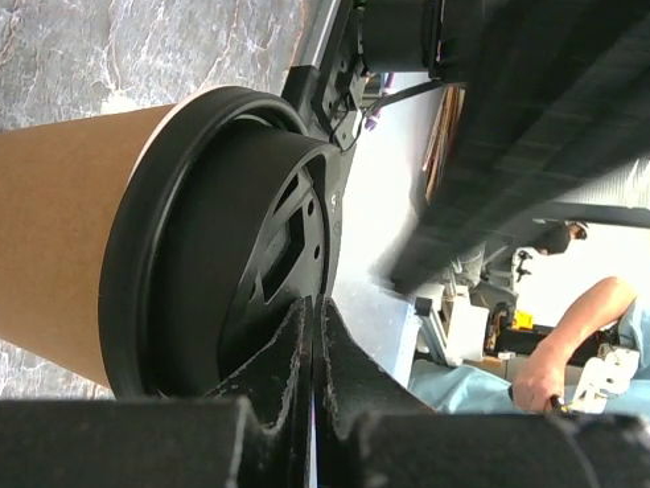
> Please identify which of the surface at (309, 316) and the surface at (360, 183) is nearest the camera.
the surface at (309, 316)
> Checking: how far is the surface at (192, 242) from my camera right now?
approximately 10.1 cm
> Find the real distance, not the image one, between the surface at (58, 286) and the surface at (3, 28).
approximately 10.7 cm
